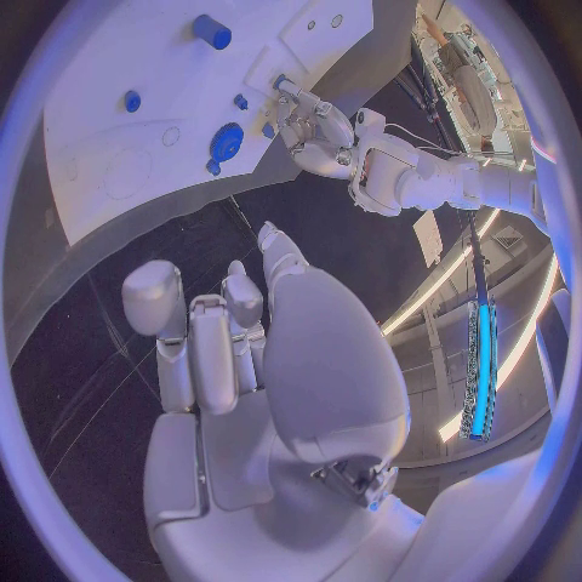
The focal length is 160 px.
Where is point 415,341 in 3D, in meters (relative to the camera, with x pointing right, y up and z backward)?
(2.122, -0.672, -2.148)

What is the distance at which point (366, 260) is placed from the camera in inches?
39.32

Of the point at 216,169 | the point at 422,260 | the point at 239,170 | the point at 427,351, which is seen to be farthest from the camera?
the point at 427,351

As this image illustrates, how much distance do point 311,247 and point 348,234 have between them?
9.93 inches

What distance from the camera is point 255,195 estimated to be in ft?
3.02

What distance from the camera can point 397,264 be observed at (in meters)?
0.98

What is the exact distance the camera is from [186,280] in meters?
0.69

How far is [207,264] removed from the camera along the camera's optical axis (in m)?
0.76

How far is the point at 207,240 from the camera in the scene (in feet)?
2.51

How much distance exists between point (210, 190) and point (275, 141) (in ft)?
0.60

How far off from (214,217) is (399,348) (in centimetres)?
293.0

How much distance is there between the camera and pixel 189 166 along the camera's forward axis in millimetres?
201

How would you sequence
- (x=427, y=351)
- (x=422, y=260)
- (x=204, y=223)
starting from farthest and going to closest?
(x=427, y=351), (x=422, y=260), (x=204, y=223)

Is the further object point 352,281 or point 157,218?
point 352,281

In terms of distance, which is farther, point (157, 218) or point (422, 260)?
point (422, 260)

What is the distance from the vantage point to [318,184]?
35.45 inches

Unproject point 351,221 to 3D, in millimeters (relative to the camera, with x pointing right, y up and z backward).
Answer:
(406, 350, -947)

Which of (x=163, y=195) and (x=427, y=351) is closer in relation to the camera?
(x=163, y=195)

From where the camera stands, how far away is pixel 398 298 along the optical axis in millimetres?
1039

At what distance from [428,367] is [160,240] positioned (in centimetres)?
332.6

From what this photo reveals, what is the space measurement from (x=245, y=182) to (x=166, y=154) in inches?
11.13

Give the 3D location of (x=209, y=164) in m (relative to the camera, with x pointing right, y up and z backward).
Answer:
(-0.131, 0.172, -0.227)

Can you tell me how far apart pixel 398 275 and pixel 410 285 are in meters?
0.13
